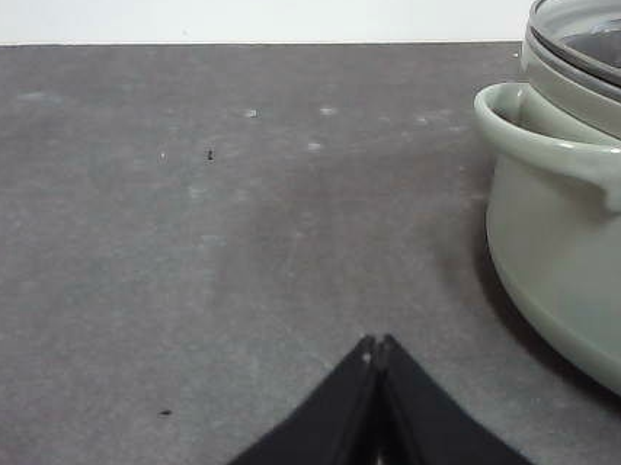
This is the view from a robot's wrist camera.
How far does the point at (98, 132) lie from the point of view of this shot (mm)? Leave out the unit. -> 521
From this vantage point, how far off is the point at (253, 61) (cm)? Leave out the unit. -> 67.2
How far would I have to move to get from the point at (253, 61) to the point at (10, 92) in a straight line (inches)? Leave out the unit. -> 8.6
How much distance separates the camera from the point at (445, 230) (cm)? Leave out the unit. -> 39.6
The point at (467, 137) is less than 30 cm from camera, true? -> No
